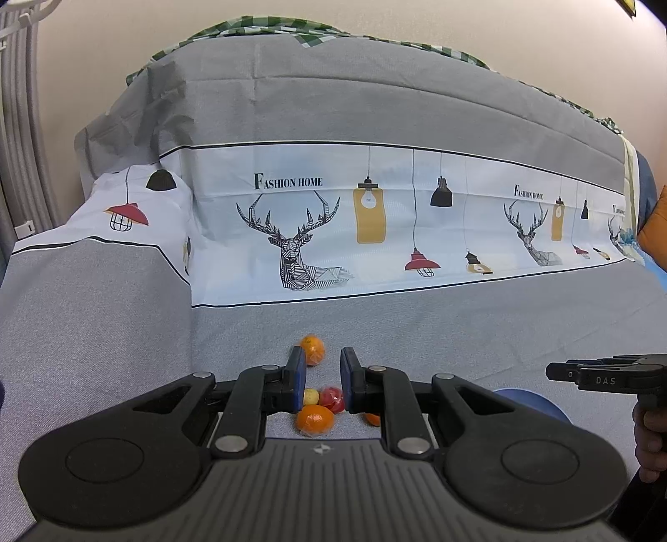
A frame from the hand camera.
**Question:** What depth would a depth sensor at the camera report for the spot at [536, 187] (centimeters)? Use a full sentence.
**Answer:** The spot at [536, 187] has a depth from the camera of 66.8cm.

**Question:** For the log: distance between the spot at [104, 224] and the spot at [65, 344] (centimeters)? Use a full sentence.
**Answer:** Measured in 3D, the distance from the spot at [104, 224] to the spot at [65, 344] is 18.8cm.

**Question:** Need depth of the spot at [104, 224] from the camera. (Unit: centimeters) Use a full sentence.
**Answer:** Along the camera's viewing axis, the spot at [104, 224] is 32.4cm out.

